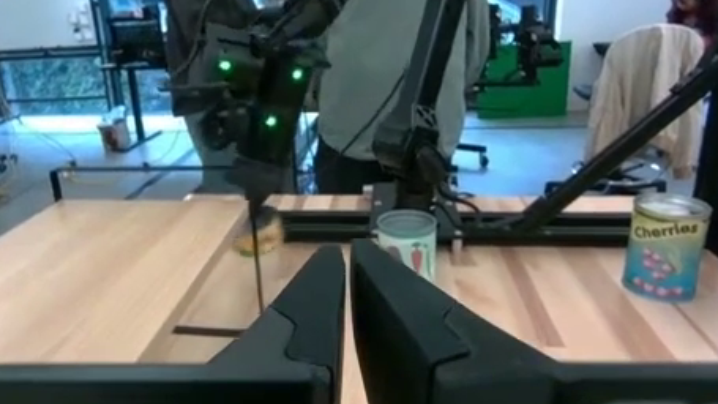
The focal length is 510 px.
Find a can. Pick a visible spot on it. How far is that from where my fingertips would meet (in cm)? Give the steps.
Where the fingertips would meet: at (342, 263), depth ≈ 11.0 cm
Can: at (671, 216), depth ≈ 51.1 cm
Forward = object depth - fingertip depth = 51.1 - 11.0 = 40.1 cm
Right of the fingertips ≈ 37.0 cm
Down from the fingertips ≈ 2.5 cm
Straight-line distance = √(forward² + right² + down²) = √(40.1² + 37.0² + 2.5²) = 54.6 cm
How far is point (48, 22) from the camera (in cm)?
413.5
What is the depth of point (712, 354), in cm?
45.6
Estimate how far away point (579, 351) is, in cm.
47.1
